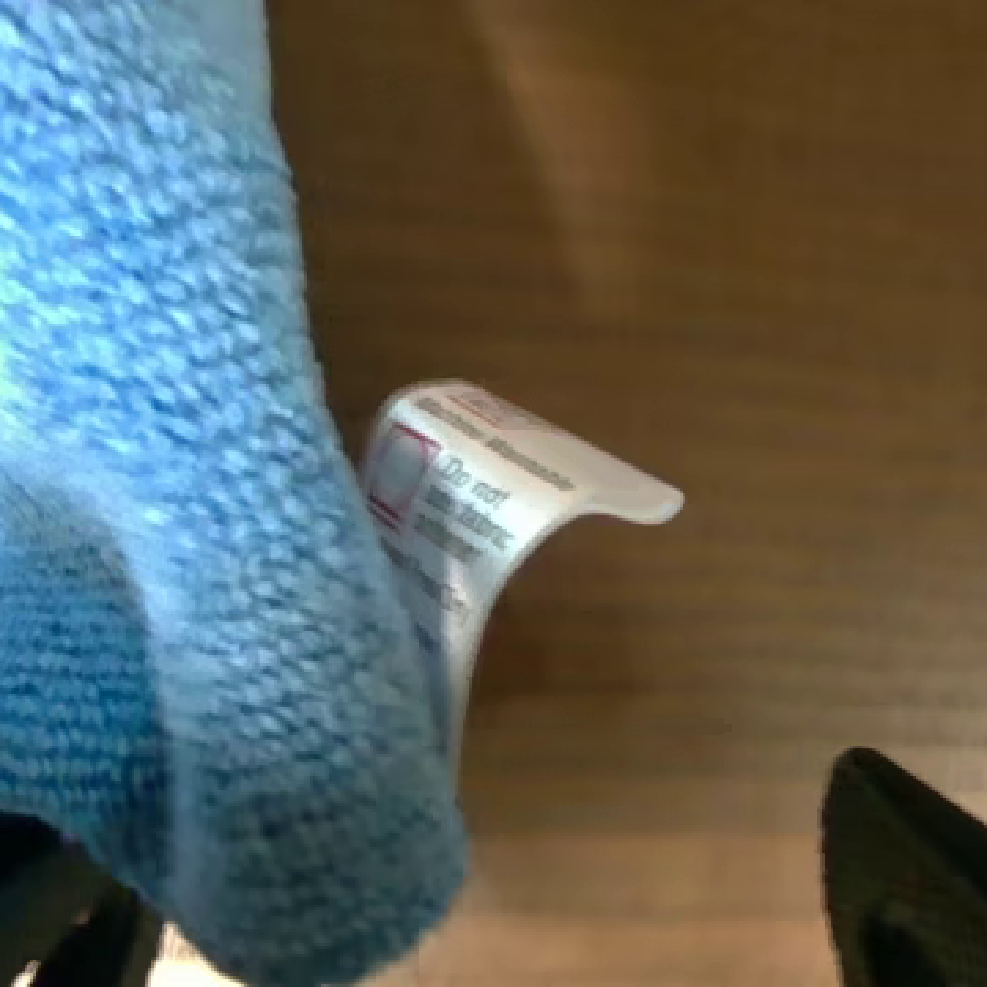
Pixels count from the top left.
**Is the blue cloth near x=9, y=585 located right of the jaws in this frame?**
nope

**When the blue cloth near x=9, y=585 is moved to the small white tag near x=481, y=478, does it go right or left in the photo?**
right

